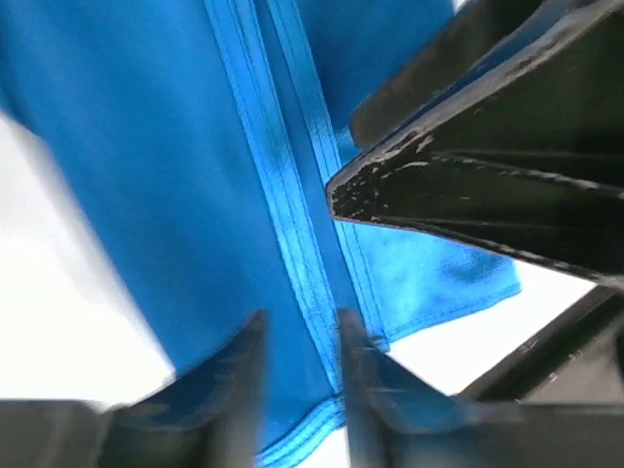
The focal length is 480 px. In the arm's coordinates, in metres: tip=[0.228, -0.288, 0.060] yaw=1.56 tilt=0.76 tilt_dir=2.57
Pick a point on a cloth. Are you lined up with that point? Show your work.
Cloth: at (189, 95)
Where the gripper would land, going straight down: (254, 282)
Gap right in the image ~ -0.021 m
Gap up in the image ~ 0.068 m
Image right, in the arm's axes = (cos(yaw), sin(yaw)) = (cos(1.56), sin(1.56)) = (0.011, 1.000)
Image up, in the arm's axes = (-sin(yaw), cos(yaw)) = (-1.000, 0.011)
Move = gap right * image right + gap up * image up = -0.021 * (0.011, 1.000) + 0.068 * (-1.000, 0.011) = (-0.068, -0.020) m
Target = tip + move = (0.228, -0.288) + (-0.068, -0.020) = (0.160, -0.308) m
Distance to move = sqrt((-0.068)**2 + (-0.020)**2) = 0.071 m
Lined up (within 0.02 m)? 0.071 >= 0.02, so no
